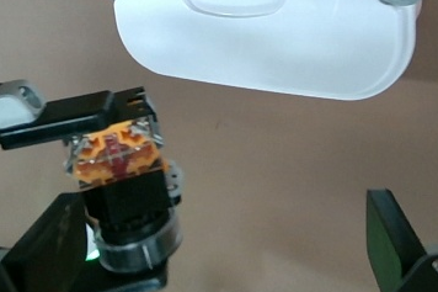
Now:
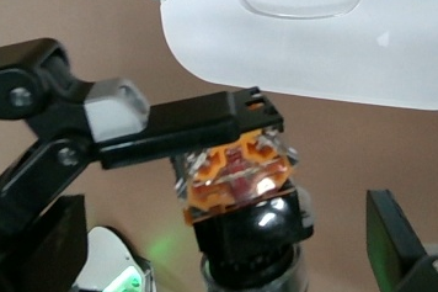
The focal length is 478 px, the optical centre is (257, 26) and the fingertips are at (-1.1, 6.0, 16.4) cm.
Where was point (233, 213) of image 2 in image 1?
[111, 185]
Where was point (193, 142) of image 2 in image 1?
[71, 129]
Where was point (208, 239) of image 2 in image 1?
[96, 206]
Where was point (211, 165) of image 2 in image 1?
[92, 148]
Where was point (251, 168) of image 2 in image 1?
[126, 150]
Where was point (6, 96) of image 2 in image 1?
out of view
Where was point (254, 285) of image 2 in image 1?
[131, 241]
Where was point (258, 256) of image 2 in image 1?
[134, 219]
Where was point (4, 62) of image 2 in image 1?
out of view
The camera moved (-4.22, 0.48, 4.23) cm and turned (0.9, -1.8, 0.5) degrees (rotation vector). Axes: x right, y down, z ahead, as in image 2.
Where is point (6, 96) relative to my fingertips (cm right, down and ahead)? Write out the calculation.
Match in image 1: out of view, so can't triangulate
Depth ≈ 15.1 cm
Right of the camera = (x - centre x) · depth / focal length = (6 - 257) · 15.1 / 478 = -7.9 cm
Down from the camera = (y - centre y) · depth / focal length = (96 - 26) · 15.1 / 478 = 2.2 cm
Offset = (right, down, depth) - fingertips = (-7.9, 2.2, 15.1) - (-1.1, 6.0, 16.4) = (-6.8, -3.8, -1.3) cm
Between the fingers? no
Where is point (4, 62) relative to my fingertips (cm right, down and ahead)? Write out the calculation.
Match in image 1: out of view, so can't triangulate
Depth ≈ 15.2 cm
Right of the camera = (x - centre x) · depth / focal length = (4 - 257) · 15.2 / 478 = -8.0 cm
Down from the camera = (y - centre y) · depth / focal length = (62 - 26) · 15.2 / 478 = 1.1 cm
Offset = (right, down, depth) - fingertips = (-8.0, 1.1, 15.2) - (-1.1, 6.0, 16.4) = (-6.9, -4.9, -1.2) cm
Between the fingers? no
